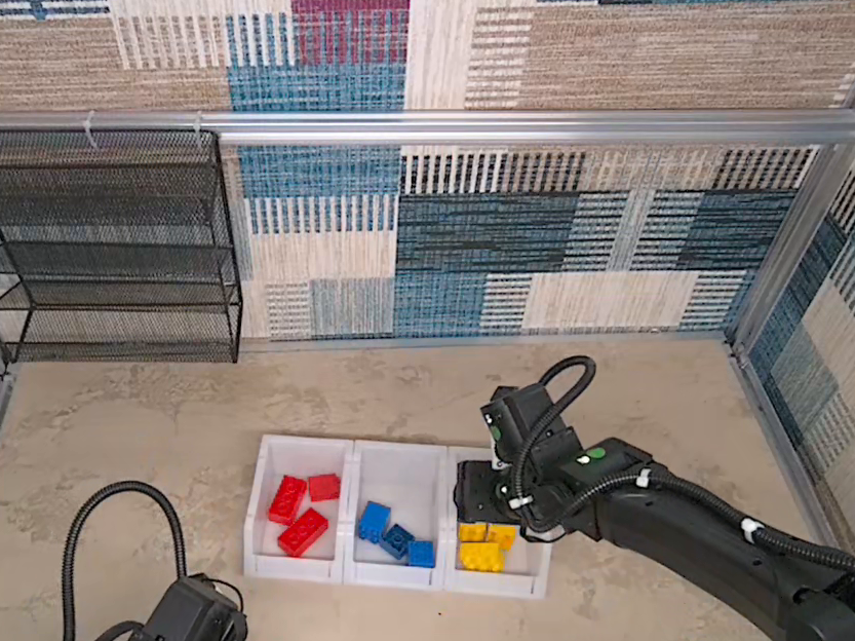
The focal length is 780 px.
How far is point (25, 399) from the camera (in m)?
1.186
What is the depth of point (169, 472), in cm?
108.1
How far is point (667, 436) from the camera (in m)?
1.110
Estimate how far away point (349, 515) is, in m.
0.943
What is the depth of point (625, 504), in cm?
60.9
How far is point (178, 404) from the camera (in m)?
1.159
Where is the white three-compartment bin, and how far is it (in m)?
(319, 506), 1.020 m
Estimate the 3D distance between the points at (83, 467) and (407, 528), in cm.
46.0
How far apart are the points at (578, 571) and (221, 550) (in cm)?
45.3
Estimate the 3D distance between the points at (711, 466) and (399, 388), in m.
0.449
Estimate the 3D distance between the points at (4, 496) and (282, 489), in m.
0.383
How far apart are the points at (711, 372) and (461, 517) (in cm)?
58.6
